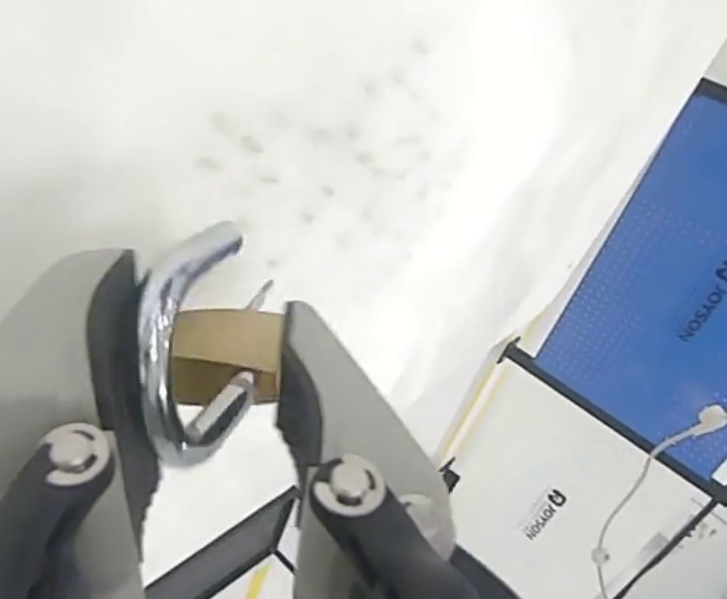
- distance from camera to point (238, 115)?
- 15.3 cm.
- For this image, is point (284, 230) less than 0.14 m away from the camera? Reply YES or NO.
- NO.
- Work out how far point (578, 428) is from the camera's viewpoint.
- 392.2 cm.
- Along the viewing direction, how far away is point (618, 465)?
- 381.5 cm.
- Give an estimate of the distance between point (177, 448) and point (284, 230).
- 9.3 cm.
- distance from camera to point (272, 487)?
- 34.7 cm.
